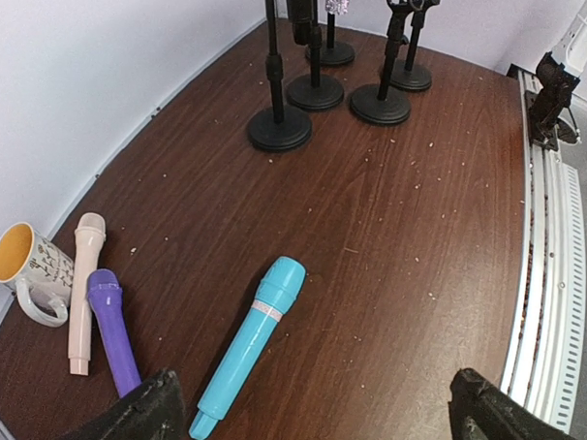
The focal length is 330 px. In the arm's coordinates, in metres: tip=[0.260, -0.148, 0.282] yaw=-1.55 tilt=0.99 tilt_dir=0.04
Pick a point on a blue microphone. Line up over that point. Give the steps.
Blue microphone: pixel (282, 281)
Spot straight below the gripper: (323, 404)
Gap right in the picture ~ -0.045 m
Gap up in the picture ~ 0.132 m
Picture right, in the arm's axes = (cos(yaw), sin(yaw)) = (cos(-1.55), sin(-1.55)) = (0.021, -1.000)
Picture up, in the arm's axes = (-sin(yaw), cos(yaw)) = (1.000, 0.021)
Move = gap right * picture right + gap up * picture up = -0.045 * (0.021, -1.000) + 0.132 * (1.000, 0.021) = (0.131, 0.048) m
Target = tip + move = (0.260, -0.148) + (0.131, 0.048) = (0.391, -0.100) m
Length of the move = sqrt(0.131**2 + 0.048**2) = 0.140 m
Lined up before moving (within 0.02 m)? 0.140 >= 0.02, so no
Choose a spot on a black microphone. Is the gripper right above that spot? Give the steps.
Black microphone: pixel (299, 0)
Spot straight below the gripper: (323, 404)
Gap right in the picture ~ -0.023 m
Gap up in the picture ~ 0.395 m
Picture right, in the arm's axes = (cos(yaw), sin(yaw)) = (cos(-1.55), sin(-1.55)) = (0.021, -1.000)
Picture up, in the arm's axes = (-sin(yaw), cos(yaw)) = (1.000, 0.021)
Move = gap right * picture right + gap up * picture up = -0.023 * (0.021, -1.000) + 0.395 * (1.000, 0.021) = (0.395, 0.031) m
Target = tip + move = (0.260, -0.148) + (0.395, 0.031) = (0.655, -0.117) m
Length of the move = sqrt(0.395**2 + 0.031**2) = 0.396 m
Lined up (within 0.02 m)? 0.396 >= 0.02, so no
